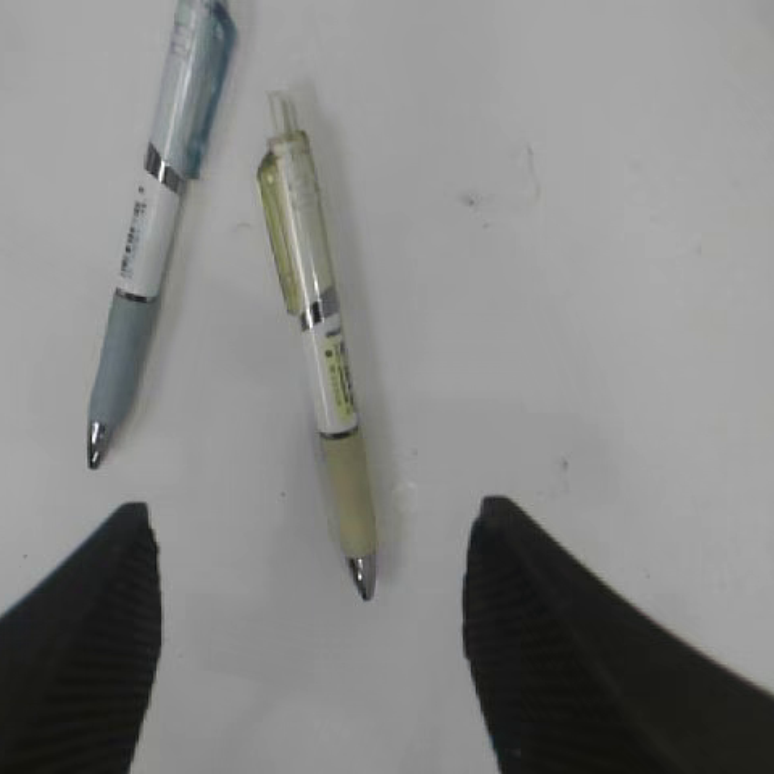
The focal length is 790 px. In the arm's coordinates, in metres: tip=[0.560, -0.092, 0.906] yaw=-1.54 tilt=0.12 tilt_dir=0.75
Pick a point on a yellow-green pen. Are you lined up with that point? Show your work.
Yellow-green pen: at (316, 342)
Going straight down, the gripper lands at: (332, 321)
Offset right in the picture ≈ -0.005 m
Offset up in the picture ≈ -0.006 m
Picture right, in the arm's axes = (cos(yaw), sin(yaw)) = (cos(-1.54), sin(-1.54)) = (0.031, -1.000)
Picture up, in the arm's axes = (-sin(yaw), cos(yaw)) = (1.000, 0.031)
Move = offset right * picture right + offset up * picture up = -0.005 * (0.031, -1.000) + (-0.006) * (1.000, 0.031) = (-0.006, 0.005) m
Goal = tip + move = (0.560, -0.092) + (-0.006, 0.005) = (0.554, -0.087) m
Length of the move = sqrt((-0.006)^2 + 0.005^2) = 0.008 m
Lined up (within 0.02 m)? 0.008 < 0.02, so yes
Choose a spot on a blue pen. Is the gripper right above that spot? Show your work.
Blue pen: at (155, 226)
Going straight down, the gripper lands at: (332, 321)
Offset right in the picture ≈ -0.049 m
Offset up in the picture ≈ 0.027 m
Picture right, in the arm's axes = (cos(yaw), sin(yaw)) = (cos(-1.54), sin(-1.54)) = (0.031, -1.000)
Picture up, in the arm's axes = (-sin(yaw), cos(yaw)) = (1.000, 0.031)
Move = offset right * picture right + offset up * picture up = -0.049 * (0.031, -1.000) + 0.027 * (1.000, 0.031) = (0.025, 0.050) m
Goal = tip + move = (0.560, -0.092) + (0.025, 0.050) = (0.585, -0.042) m
Length of the move = sqrt(0.025^2 + 0.050^2) = 0.056 m
Lined up (within 0.02 m)? 0.056 >= 0.02, so no
